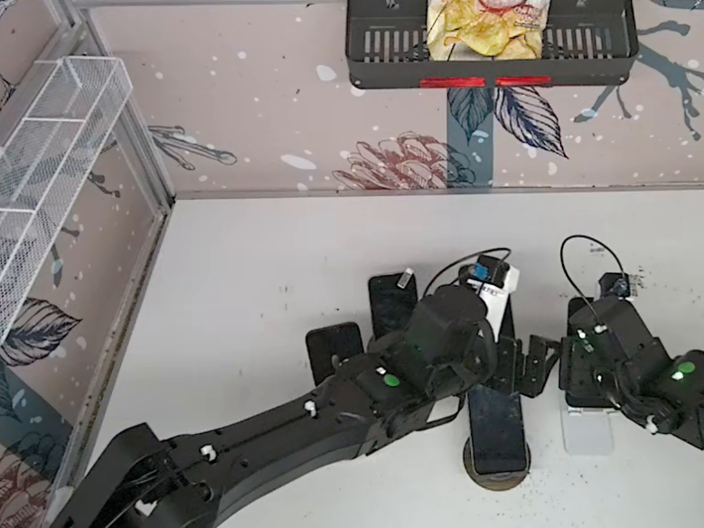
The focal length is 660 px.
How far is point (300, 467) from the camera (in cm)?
52.8
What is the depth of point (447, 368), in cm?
66.9
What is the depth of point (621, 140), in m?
1.210
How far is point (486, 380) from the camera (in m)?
0.721
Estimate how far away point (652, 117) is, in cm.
117.3
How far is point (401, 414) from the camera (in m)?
0.599
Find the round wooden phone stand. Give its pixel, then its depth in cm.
(498, 482), 87.6 cm
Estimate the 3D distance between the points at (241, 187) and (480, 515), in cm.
75.9
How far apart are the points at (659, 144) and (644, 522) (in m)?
0.672
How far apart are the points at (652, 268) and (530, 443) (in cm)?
38.9
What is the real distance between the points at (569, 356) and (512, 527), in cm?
24.5
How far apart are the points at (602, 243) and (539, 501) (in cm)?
36.1
